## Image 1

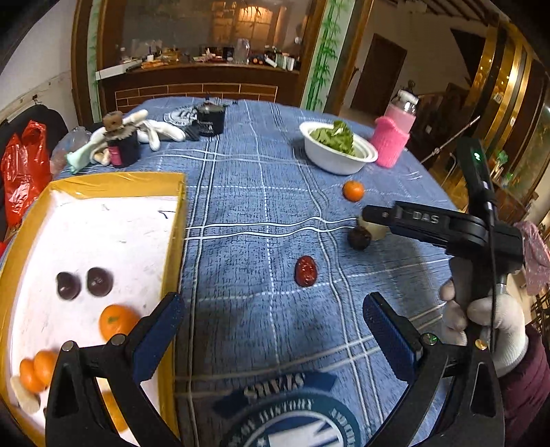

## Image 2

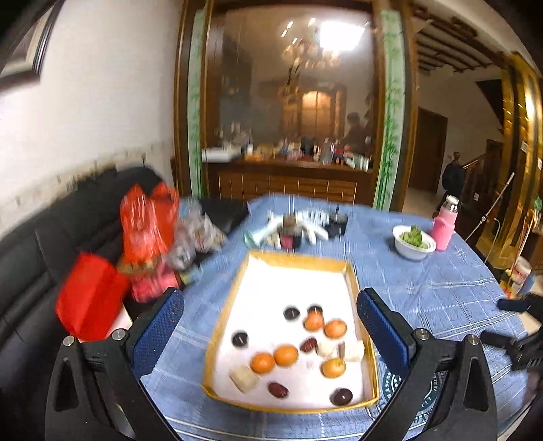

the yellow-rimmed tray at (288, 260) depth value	450mm
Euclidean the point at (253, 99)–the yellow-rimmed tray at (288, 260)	1366mm
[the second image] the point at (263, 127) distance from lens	1429mm
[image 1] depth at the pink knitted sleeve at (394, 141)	371mm
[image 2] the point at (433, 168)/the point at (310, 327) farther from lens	the point at (433, 168)
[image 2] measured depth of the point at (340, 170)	1265mm
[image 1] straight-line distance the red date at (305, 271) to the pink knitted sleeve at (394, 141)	370mm
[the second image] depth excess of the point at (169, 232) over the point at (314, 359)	551mm
